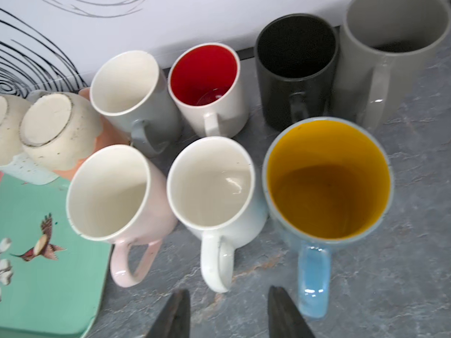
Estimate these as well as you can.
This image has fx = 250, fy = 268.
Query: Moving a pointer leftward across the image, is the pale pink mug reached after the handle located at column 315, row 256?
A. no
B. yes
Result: B
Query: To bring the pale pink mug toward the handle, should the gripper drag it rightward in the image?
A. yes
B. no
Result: A
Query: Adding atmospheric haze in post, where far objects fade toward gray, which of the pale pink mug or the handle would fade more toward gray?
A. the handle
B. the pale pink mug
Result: B
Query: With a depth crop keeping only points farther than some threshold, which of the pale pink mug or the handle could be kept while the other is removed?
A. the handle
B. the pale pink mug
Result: B
